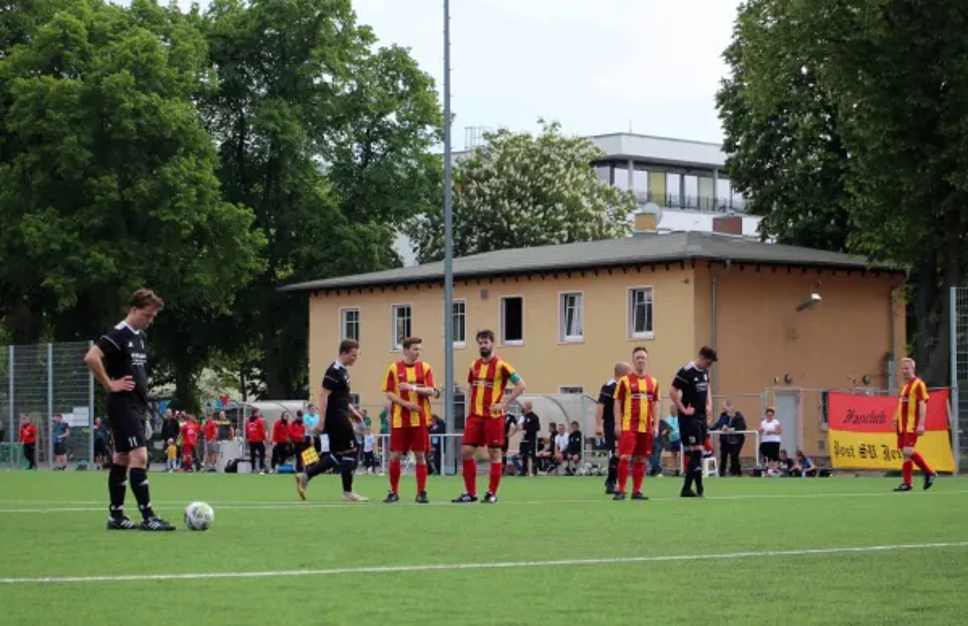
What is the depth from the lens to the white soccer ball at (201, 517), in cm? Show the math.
Edge pixels: (184, 515), (215, 515)
Physical size across the view ≈ 25.6 cm
Size in the image = 215 − 184 = 31 px
Focal length ≈ 1910 px
Depth = focal length × physical size ÷ size in the image = 1910 × 25.6 ÷ 31 = 1577.3 cm
